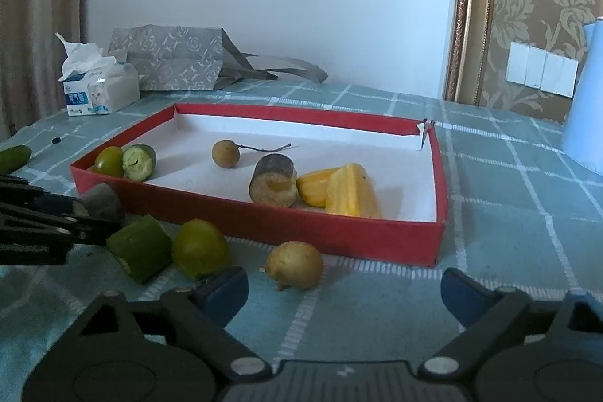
The green round fruit at (200, 247) is at a depth of 6.7 in.
To fit around the small yellow-brown fruit at (295, 264), the fingers should spread 1.3 in.
The estimated depth of the green chunk from the camera is 6.4 in.
